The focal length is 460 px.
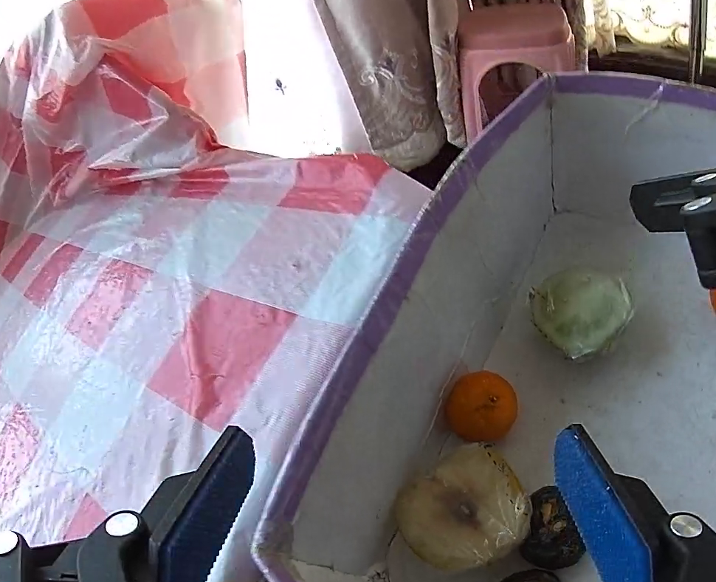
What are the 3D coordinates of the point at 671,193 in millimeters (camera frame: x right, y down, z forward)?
(96, -32, 115)

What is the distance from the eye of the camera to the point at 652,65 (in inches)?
48.44

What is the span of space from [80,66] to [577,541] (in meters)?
0.418

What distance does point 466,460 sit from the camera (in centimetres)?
20.2

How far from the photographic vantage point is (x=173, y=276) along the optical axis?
0.230 m

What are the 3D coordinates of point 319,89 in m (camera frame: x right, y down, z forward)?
(-0.104, -0.496, 1.048)

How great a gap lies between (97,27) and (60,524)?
0.309m

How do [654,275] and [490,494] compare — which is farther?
[654,275]

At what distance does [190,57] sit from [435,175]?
3.330 ft

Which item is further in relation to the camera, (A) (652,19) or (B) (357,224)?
(A) (652,19)

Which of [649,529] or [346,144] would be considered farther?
[346,144]

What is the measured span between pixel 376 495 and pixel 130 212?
0.260 m

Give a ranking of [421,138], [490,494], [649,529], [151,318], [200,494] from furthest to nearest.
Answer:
[421,138], [151,318], [490,494], [200,494], [649,529]

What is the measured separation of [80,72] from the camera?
0.852 ft

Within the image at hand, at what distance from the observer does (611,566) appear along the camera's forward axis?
2.60 inches

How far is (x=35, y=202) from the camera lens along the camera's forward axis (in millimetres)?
391

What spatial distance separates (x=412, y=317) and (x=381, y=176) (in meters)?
0.074

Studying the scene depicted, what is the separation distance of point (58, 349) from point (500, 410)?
0.255 meters

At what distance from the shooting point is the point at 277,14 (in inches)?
34.33

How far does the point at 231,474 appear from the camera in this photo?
0.322 ft

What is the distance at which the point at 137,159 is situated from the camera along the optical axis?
292 mm

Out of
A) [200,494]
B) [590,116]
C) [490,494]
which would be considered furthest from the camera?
[590,116]

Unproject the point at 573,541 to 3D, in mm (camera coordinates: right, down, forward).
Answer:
(95, 112, 165)
